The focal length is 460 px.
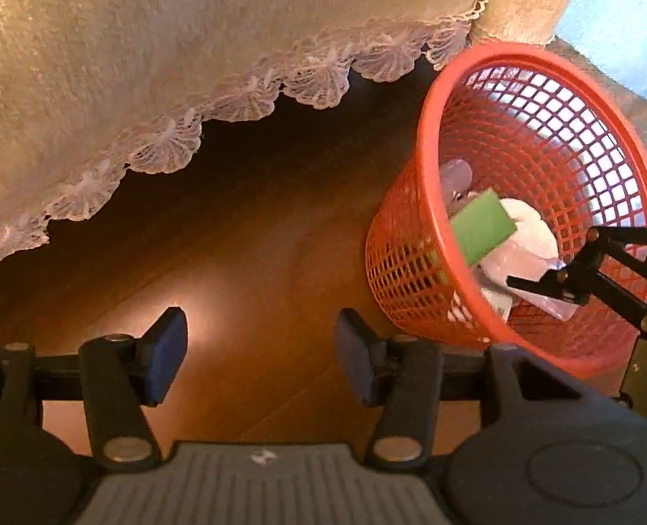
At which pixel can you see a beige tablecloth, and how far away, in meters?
(92, 0), 0.104 meters

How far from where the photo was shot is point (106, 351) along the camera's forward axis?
0.092 meters

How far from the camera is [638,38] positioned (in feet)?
1.205

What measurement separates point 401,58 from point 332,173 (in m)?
0.094

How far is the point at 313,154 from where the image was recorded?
0.322 m

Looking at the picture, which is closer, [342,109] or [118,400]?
[118,400]

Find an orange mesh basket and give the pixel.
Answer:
(532, 208)

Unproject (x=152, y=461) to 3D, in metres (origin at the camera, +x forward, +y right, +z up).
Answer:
(0.061, -0.024, -0.030)

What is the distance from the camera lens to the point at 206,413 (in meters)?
0.276

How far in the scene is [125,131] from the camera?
0.634 ft

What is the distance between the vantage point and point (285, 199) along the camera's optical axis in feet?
1.026

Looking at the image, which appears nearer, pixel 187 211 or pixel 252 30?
pixel 252 30

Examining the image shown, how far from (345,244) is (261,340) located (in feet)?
0.282

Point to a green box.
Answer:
(482, 228)

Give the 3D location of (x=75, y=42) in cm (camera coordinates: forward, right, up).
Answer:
(11.6, -7.5, 6.7)

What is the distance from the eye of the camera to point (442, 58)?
0.302 metres

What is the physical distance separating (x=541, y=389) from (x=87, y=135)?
18.4 centimetres

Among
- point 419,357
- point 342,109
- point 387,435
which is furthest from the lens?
point 342,109

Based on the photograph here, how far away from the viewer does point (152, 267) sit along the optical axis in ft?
0.931

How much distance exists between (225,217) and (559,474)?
270 millimetres
